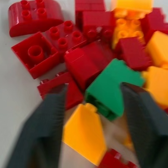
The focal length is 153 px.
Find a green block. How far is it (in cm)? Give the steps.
Location: (111, 87)
Endpoints: (98, 111), (128, 67)
Apparent span = √((128 − 98)² + (111 − 67)²) = 53 px
Actual span ≈ 4.4 cm
Depth = focal length × actual span / apparent span = 153 × 4.4 / 53 = 12.7 cm
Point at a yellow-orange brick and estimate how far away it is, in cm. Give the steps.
Location: (83, 133)
Endpoints: (69, 118), (105, 143)
Apparent span = √((105 − 69)² + (143 − 118)²) = 44 px
Actual span ≈ 3.0 cm
Depth = focal length × actual span / apparent span = 153 × 3.0 / 44 = 10.4 cm
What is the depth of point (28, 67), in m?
0.13
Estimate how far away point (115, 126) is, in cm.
12.9
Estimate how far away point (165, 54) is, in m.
0.13
